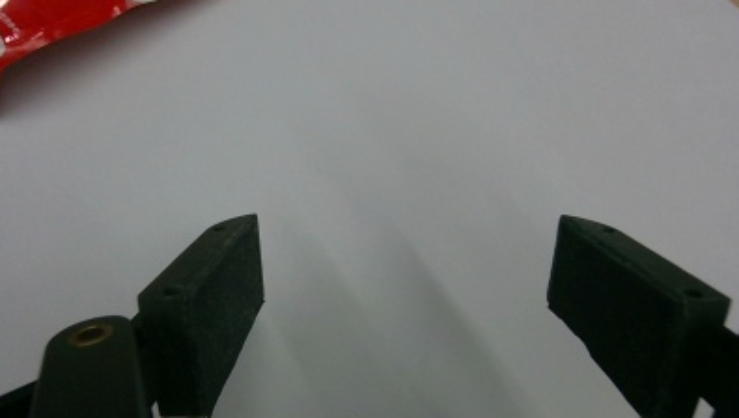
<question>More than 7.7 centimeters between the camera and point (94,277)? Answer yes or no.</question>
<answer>Yes.</answer>
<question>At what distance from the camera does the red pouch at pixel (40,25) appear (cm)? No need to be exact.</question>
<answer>Approx. 13 centimeters.</answer>
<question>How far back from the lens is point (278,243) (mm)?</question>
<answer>Approx. 127 millimeters.</answer>
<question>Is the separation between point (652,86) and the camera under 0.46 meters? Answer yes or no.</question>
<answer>Yes.</answer>
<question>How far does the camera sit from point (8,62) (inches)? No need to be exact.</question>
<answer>Approx. 5 inches.</answer>
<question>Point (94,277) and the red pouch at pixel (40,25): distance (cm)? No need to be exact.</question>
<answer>Approx. 9 centimeters.</answer>
